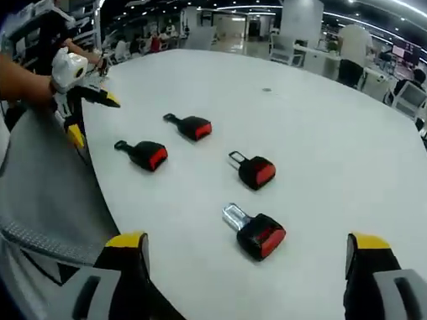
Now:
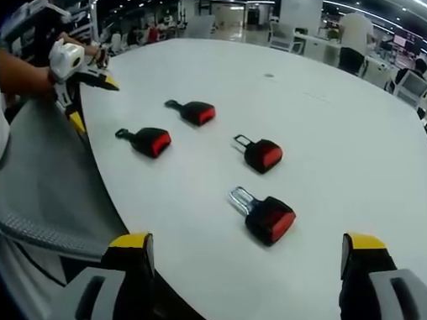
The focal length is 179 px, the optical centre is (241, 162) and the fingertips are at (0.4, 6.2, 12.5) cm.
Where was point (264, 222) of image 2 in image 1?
[255, 238]
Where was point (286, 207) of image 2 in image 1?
[276, 223]
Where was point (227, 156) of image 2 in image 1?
[221, 172]
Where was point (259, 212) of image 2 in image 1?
[250, 229]
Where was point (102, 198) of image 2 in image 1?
[100, 211]
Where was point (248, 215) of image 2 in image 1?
[239, 231]
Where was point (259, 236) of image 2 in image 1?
[250, 252]
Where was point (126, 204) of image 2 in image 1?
[124, 215]
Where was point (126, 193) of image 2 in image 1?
[124, 206]
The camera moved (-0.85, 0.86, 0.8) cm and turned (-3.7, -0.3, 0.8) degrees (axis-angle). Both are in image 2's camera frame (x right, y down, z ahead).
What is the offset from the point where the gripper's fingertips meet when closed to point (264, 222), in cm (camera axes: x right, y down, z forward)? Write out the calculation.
Match in image 1: (255, 238)
Lens distortion: small
Corrected for the turn = (255, 238) rotated by (3.7, 0.3, -0.8) degrees = (257, 225)
Disparity in x = 257 - 264 = -7 px, too small to triangulate
Depth by eye ≈ 20.7 cm
Right of the camera ≈ 2.8 cm
Down from the camera ≈ 7.2 cm
From the fingertips = (right, down, depth) - fingertips = (2.8, 7.2, 20.7) - (0.4, 6.2, 12.5) = (2.4, 1.0, 8.2) cm
Between the fingers? no
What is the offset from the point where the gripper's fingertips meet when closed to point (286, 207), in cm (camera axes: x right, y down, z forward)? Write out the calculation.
Match in image 1: (276, 223)
Lens distortion: small
Corrected for the turn = (276, 223) rotated by (3.7, 0.3, -0.8) degrees = (277, 210)
Disparity in x = 277 - 286 = -9 px, too small to triangulate
Depth by eye ≈ 22.4 cm
Right of the camera ≈ 5.9 cm
Down from the camera ≈ 5.8 cm
From the fingertips = (right, down, depth) - fingertips = (5.9, 5.8, 22.4) - (0.4, 6.2, 12.5) = (5.5, -0.4, 9.9) cm
Between the fingers? no
